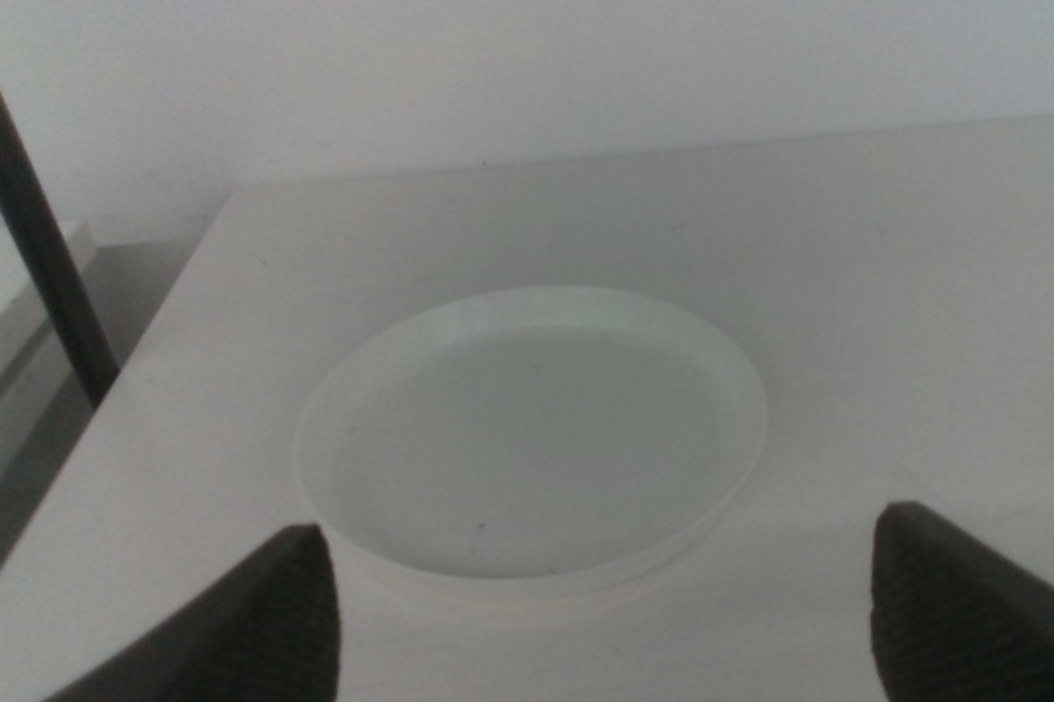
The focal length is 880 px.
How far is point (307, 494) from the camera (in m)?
0.32
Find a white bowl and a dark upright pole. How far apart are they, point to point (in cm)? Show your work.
White bowl: pixel (524, 441), depth ≈ 36.3 cm
Dark upright pole: pixel (28, 195), depth ≈ 38.2 cm
Offset in the image plane ≈ 23.9 cm
Depth offset = 38.2 − 36.3 = 1.9 cm
Straight-line distance = √(offset in the image plane² + depth offset²) = √(23.9² + 1.9²) = 24.0 cm
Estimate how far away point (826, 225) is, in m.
0.51
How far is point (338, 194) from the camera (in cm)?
60.8
